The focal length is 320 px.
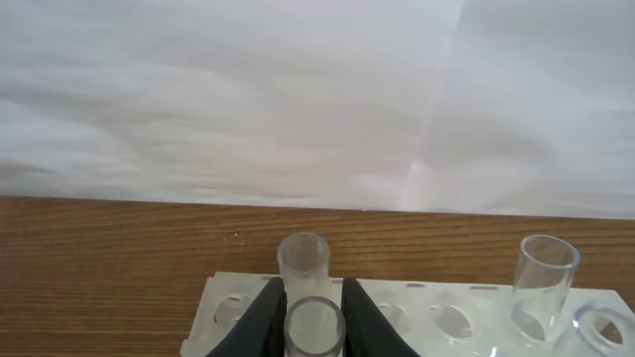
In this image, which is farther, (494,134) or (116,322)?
(494,134)

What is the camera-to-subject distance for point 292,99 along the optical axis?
0.245 m

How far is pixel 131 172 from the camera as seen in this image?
29.3 centimetres

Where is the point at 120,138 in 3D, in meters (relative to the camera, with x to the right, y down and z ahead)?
(-0.161, -0.035, 0.271)

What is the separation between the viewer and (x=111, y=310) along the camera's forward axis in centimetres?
22.5

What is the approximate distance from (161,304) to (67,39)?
7.78 inches

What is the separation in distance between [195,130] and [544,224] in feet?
1.086

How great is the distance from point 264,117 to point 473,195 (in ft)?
0.674

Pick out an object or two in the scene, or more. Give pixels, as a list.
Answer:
- clear test tube [315,327]

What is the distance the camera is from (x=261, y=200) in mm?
310

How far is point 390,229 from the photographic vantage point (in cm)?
29.5

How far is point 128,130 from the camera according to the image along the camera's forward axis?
0.266m

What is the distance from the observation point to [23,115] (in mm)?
259

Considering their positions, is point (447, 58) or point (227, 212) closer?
point (447, 58)

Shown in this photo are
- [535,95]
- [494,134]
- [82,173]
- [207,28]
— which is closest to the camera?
[207,28]

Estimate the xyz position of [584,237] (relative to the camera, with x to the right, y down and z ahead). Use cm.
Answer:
(25.3, 5.3, 29.3)

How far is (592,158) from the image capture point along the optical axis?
271 mm

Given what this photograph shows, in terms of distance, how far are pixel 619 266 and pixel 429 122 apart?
0.203 m
